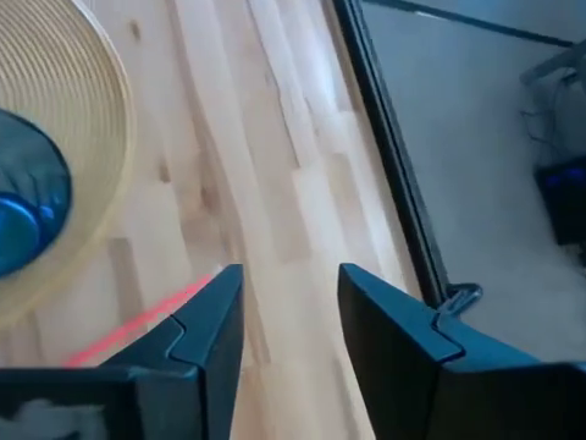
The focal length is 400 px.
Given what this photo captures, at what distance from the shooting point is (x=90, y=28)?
1.121ft

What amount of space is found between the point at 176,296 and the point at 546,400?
0.312m

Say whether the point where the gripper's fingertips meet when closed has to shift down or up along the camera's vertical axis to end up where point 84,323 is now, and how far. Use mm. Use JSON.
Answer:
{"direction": "down", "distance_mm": 59}

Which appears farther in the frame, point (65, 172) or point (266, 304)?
point (266, 304)

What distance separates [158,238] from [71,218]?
69mm

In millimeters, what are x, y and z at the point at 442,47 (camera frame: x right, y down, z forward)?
(840, -976, 2293)

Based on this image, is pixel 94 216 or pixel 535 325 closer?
pixel 94 216

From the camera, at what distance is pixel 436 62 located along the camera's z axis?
2.216 metres

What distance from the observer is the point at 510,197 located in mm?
2243

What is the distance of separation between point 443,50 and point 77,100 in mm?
2378

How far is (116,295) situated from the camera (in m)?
0.301

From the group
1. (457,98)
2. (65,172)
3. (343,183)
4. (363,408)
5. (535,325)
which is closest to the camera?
(65,172)

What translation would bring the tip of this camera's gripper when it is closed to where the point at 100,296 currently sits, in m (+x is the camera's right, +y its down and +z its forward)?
(-0.150, 0.041, 0.185)

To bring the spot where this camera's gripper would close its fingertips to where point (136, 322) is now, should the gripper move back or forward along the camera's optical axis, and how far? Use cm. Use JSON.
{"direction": "forward", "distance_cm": 19.4}

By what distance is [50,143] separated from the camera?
0.645 ft

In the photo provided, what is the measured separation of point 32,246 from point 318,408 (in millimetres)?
279

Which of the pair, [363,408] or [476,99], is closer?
[363,408]

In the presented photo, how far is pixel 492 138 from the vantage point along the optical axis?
230.3cm

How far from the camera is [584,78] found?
2.641 meters

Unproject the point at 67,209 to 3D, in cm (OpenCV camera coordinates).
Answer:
(-11.8, -0.5, 19.9)

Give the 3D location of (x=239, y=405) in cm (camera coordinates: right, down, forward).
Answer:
(-4.5, 15.5, 33.1)

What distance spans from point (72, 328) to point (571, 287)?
2679 millimetres

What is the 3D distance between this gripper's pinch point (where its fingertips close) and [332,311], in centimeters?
30.8

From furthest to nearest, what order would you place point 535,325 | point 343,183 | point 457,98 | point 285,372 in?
point 457,98 → point 535,325 → point 343,183 → point 285,372

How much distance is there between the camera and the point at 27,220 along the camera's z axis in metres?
0.274

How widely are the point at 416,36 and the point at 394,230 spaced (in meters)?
2.051

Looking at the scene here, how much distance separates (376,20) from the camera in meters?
2.036
